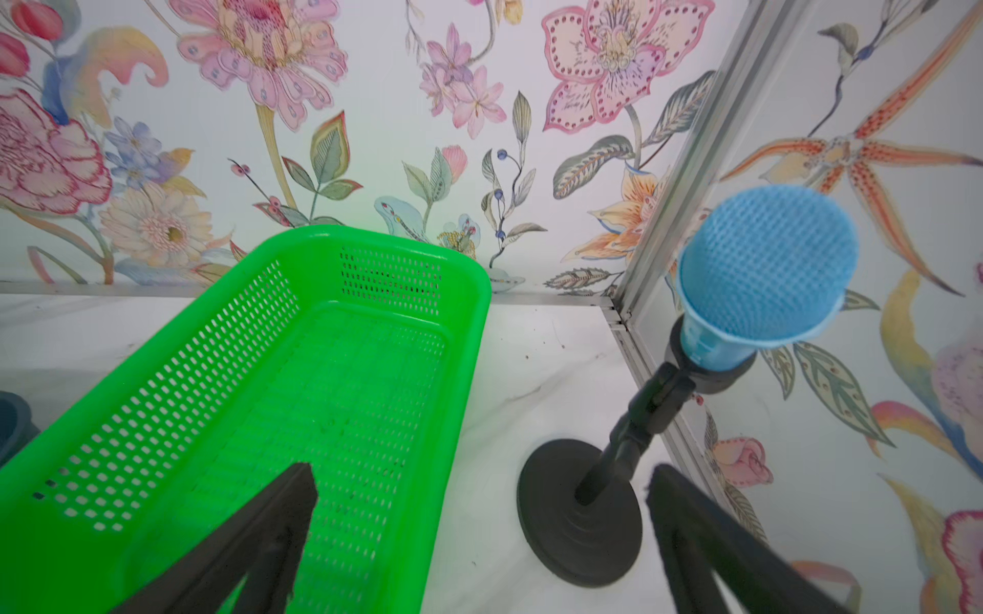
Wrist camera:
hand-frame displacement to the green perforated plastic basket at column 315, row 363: left: 0.19 m; down: 0.16 m; forward: 0.26 m
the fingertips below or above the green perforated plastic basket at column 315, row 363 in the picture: below
